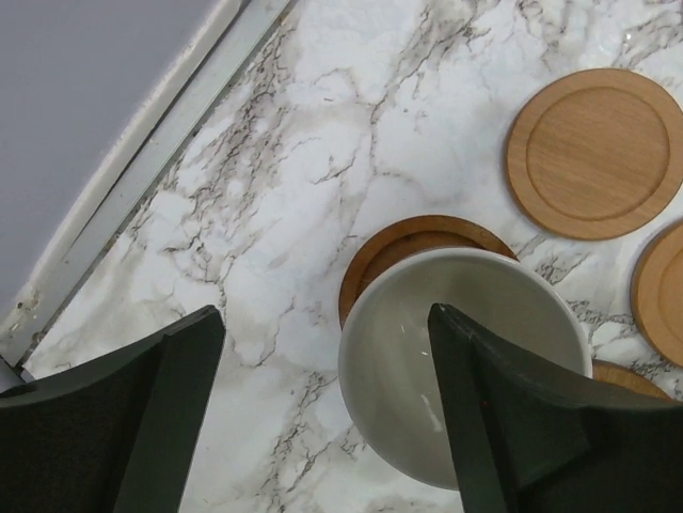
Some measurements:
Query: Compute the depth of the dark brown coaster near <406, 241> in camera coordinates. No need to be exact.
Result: Roughly 9 in.
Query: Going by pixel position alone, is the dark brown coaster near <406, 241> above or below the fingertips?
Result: Above.
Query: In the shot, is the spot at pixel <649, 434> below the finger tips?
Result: Yes.
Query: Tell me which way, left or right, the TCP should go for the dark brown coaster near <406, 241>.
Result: Right.
